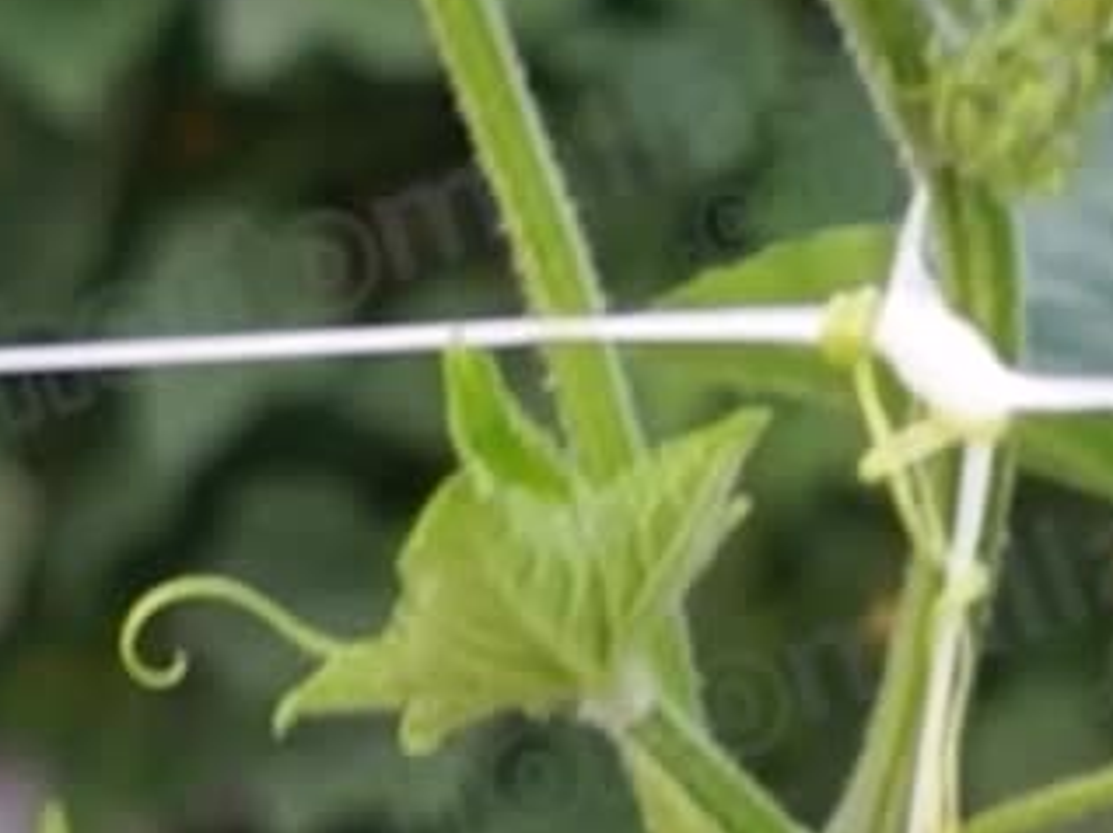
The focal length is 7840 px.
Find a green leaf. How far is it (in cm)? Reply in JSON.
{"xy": [537, 593], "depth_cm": 82.3}
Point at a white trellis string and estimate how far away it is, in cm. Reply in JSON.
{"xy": [187, 348], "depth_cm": 88.8}
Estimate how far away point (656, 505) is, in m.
0.818
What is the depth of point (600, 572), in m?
0.824
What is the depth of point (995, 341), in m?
0.844
